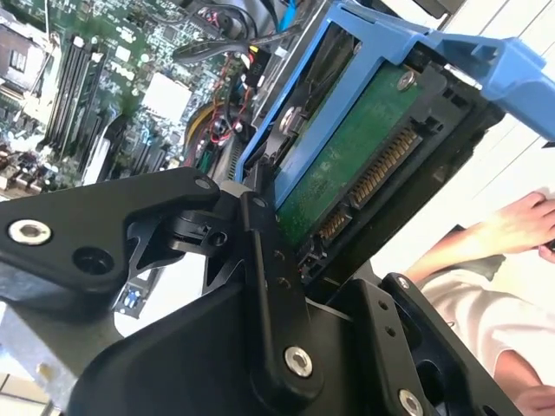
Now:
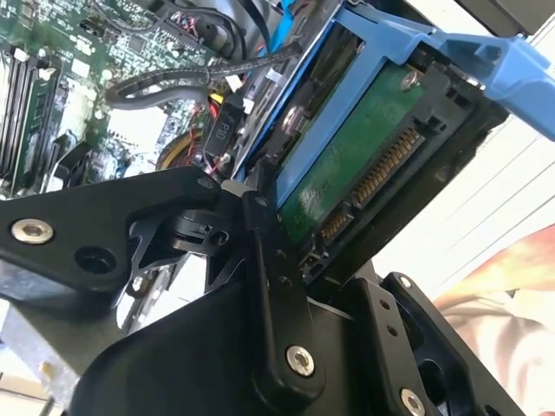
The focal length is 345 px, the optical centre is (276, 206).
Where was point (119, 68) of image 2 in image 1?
[154, 53]
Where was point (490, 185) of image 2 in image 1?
hidden
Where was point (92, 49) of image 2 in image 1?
[133, 38]
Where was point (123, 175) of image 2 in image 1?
[152, 144]
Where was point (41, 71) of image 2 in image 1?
[93, 55]
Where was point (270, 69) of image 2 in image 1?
[279, 47]
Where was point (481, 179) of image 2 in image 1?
hidden
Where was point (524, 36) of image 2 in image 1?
[448, 14]
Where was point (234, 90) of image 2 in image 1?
[249, 67]
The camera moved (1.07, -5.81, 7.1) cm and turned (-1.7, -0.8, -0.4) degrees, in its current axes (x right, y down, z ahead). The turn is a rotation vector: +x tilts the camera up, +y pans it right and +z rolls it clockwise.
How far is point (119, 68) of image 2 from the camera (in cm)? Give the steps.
Match in image 1: (154, 53)
Lens distortion: small
Corrected for the turn = (154, 53) rotated by (1.7, 0.8, 0.4) degrees = (159, 41)
Parallax in x = 159 - 119 = 40 px
Pixels from centre = 159 - 276 = -117 px
Depth = (focal length × move right - pixels from centre × move ahead) / parallax = (345 × 1.07 - (-117) × 7.1) / 40 = (369.15 - (-830.7)) / 40 = 1199.85 / 40 = 30.0 cm
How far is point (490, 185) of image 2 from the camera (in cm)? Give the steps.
Match in image 1: hidden, so can't triangulate
Depth ≈ 37.3 cm
